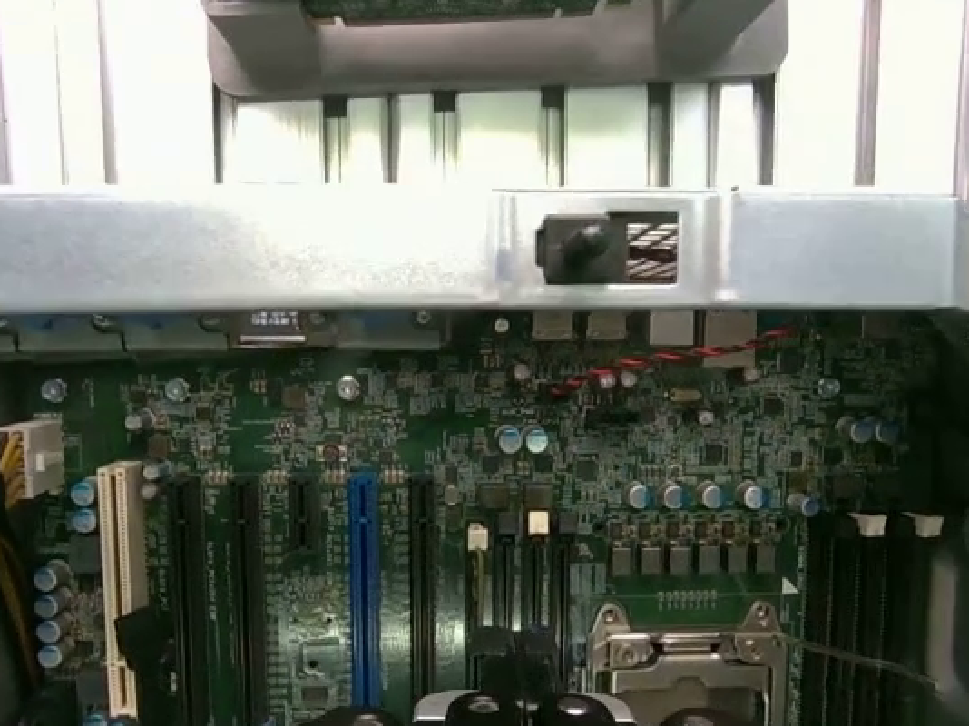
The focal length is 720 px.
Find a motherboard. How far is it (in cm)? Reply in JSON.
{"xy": [318, 516], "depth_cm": 24.7}
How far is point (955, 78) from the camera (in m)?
0.265
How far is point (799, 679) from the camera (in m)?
0.265
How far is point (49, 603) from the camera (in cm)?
24.2
